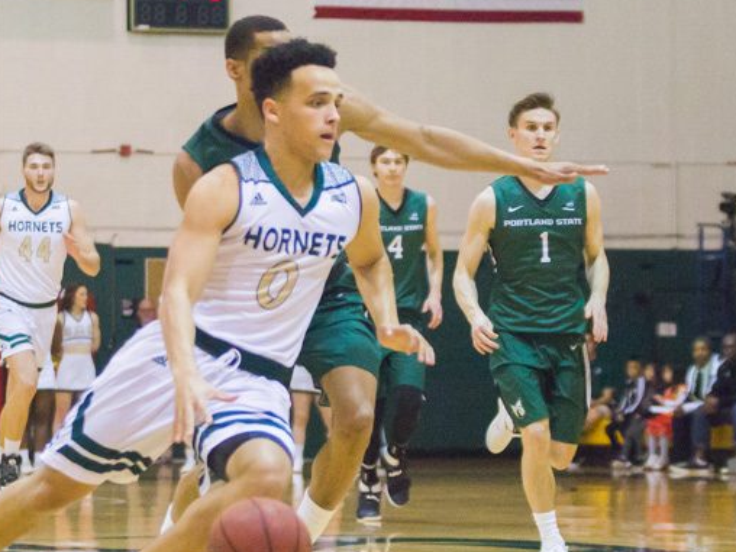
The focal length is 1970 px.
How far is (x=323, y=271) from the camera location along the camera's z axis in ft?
19.6

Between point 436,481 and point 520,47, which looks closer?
point 436,481

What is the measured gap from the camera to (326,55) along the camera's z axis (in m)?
5.92

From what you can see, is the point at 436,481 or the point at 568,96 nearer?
the point at 436,481

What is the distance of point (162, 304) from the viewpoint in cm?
550

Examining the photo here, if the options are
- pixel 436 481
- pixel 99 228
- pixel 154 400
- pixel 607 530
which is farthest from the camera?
pixel 99 228

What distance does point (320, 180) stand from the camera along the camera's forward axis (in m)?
6.00

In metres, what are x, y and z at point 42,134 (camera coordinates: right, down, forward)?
(-3.92, -1.72, 23.68)

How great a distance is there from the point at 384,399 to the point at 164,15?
11.4 m

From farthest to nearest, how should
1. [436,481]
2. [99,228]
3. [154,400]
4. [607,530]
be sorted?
1. [99,228]
2. [436,481]
3. [607,530]
4. [154,400]

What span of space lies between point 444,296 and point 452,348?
2.20 feet

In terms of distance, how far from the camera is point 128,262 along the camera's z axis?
78.2 ft

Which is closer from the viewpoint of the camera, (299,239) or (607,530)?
(299,239)

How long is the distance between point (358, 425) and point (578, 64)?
19144mm

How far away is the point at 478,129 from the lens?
25.1 m

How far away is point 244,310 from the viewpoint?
586cm

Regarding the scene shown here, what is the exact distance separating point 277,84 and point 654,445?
1671 centimetres

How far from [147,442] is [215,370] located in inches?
11.6

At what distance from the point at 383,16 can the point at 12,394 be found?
12.8 meters

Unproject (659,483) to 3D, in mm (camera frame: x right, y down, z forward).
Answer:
(2757, 1960, 18837)

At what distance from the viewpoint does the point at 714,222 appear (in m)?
25.9

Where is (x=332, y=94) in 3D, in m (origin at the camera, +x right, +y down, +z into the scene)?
(-0.11, -0.54, 5.86)

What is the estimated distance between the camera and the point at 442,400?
25.0m
